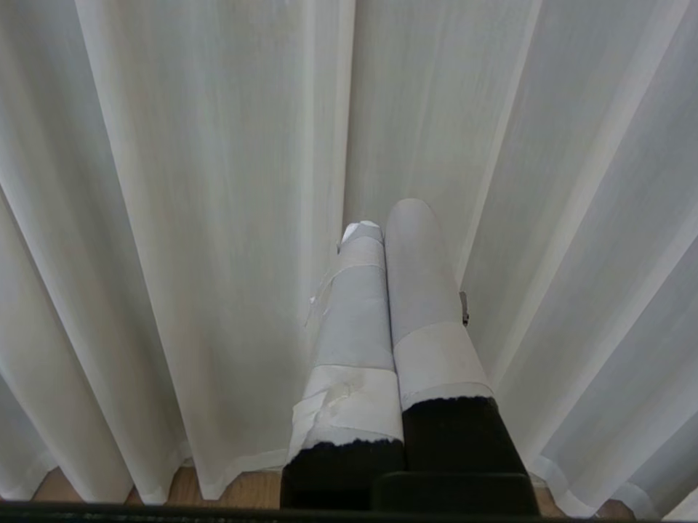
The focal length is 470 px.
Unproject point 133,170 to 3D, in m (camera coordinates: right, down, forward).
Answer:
(-0.246, -0.104, 0.530)

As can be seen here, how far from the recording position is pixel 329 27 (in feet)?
1.425

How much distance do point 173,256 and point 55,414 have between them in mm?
396

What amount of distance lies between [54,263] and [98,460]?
0.506 m

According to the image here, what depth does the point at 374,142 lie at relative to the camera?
0.543m

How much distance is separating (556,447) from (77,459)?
3.076 feet

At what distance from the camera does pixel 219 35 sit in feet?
1.511

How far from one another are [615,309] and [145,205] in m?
0.648

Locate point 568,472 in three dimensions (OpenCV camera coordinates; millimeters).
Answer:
(464, 446, 979)

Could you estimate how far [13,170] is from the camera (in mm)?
507

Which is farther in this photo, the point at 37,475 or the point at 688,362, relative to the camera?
the point at 37,475

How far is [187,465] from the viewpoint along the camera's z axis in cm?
104.9

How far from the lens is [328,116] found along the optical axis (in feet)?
1.616

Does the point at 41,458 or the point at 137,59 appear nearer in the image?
the point at 137,59

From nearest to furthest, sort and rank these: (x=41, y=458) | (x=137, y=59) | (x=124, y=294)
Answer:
(x=137, y=59)
(x=124, y=294)
(x=41, y=458)

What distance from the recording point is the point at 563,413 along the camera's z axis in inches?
31.65

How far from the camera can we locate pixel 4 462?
3.128 ft
